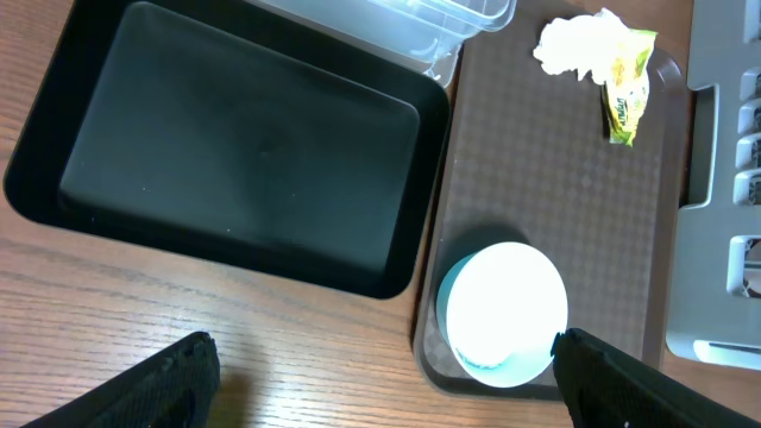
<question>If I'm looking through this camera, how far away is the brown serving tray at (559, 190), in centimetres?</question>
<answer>40.4 centimetres</answer>
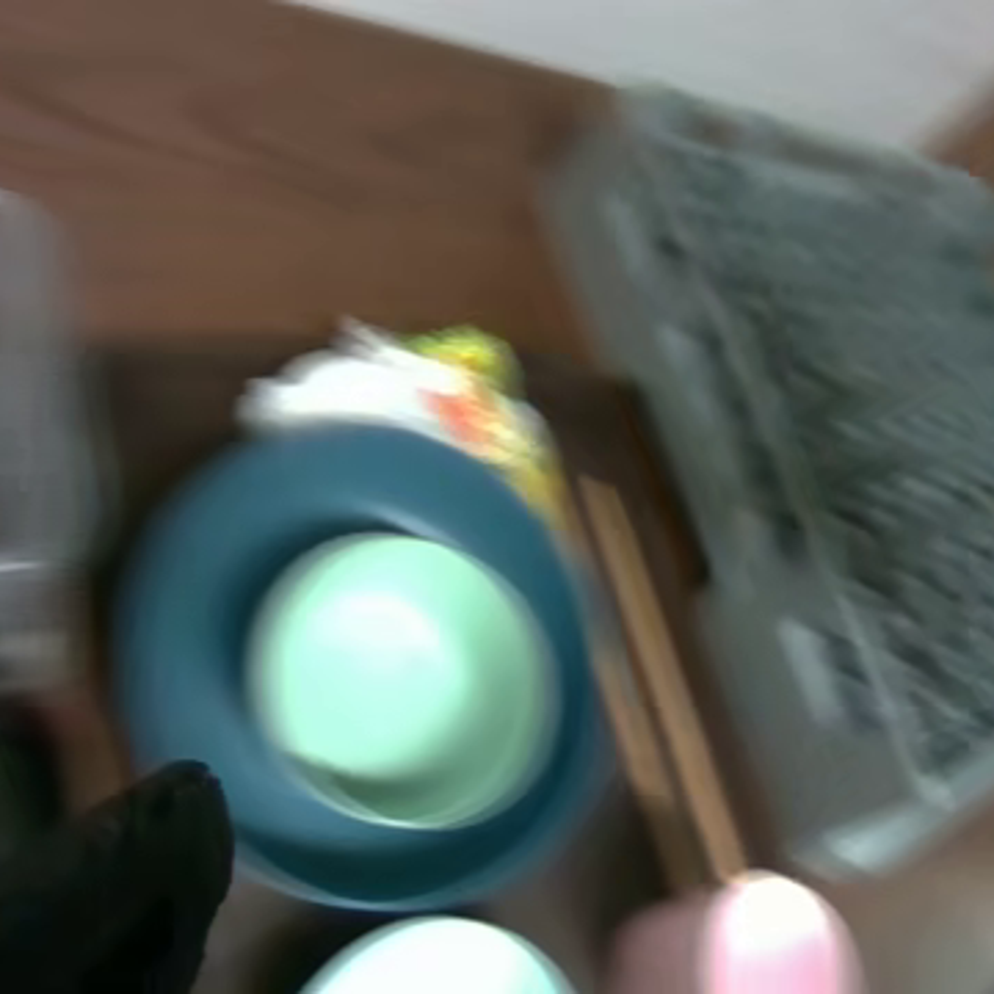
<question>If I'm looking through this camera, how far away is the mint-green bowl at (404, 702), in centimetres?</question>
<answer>40.4 centimetres</answer>
